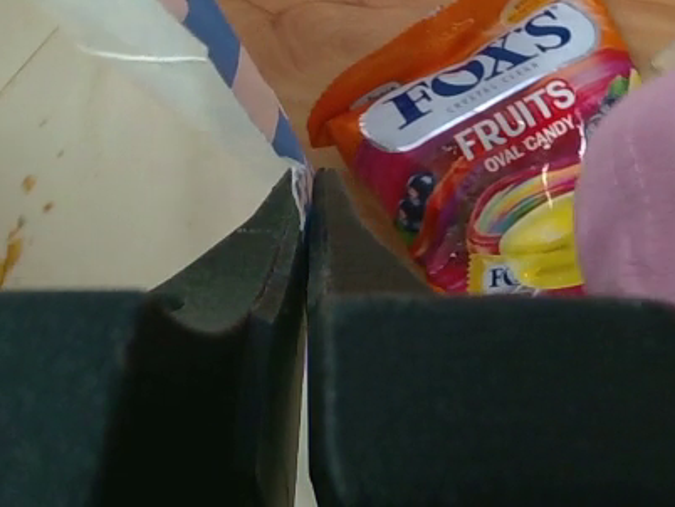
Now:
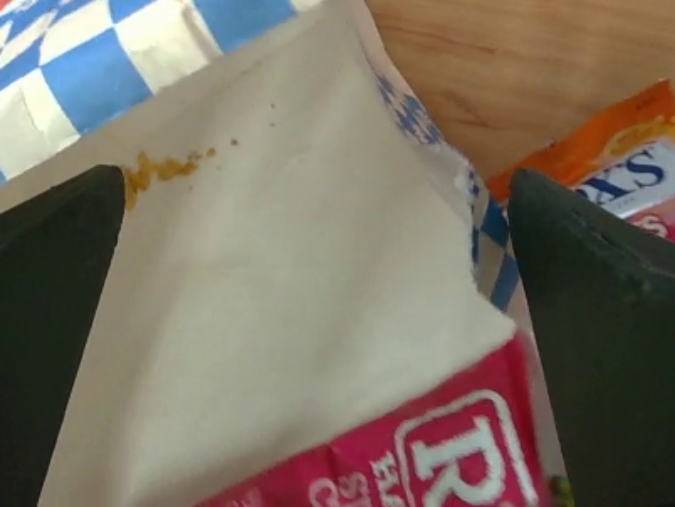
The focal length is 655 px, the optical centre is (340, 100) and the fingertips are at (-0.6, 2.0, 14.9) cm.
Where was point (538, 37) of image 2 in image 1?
out of view
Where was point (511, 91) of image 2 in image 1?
out of view
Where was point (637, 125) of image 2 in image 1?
out of view
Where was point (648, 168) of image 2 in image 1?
[552, 30]
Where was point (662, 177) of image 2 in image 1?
[567, 38]
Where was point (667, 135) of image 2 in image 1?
out of view
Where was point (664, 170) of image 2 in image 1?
[569, 30]
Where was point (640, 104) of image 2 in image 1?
out of view
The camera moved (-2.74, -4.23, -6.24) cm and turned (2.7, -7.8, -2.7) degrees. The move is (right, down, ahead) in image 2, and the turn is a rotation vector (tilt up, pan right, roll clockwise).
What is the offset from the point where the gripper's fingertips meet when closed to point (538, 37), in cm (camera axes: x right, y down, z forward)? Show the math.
Same point in image 1: out of view, so can't triangulate
Depth ≈ 36.8 cm
Right of the camera = (x - centre x) * depth / focal length = (538 - 340) * 36.8 / 655 = 11.1 cm
Down from the camera = (y - centre y) * depth / focal length = (37 - 100) * 36.8 / 655 = -3.5 cm
From the fingertips = (right, down, depth) - fingertips = (11.1, -3.5, 36.8) - (-0.6, 2.0, 14.9) = (11.7, -5.5, 21.9) cm
Between the fingers? no
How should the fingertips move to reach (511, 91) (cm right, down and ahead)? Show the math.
Same point in image 1: out of view, so can't triangulate
Depth ≈ 36.4 cm
Right of the camera = (x - centre x) * depth / focal length = (511 - 340) * 36.4 / 655 = 9.5 cm
Down from the camera = (y - centre y) * depth / focal length = (91 - 100) * 36.4 / 655 = -0.5 cm
From the fingertips = (right, down, depth) - fingertips = (9.5, -0.5, 36.4) - (-0.6, 2.0, 14.9) = (10.1, -2.5, 21.5) cm
Between the fingers? no
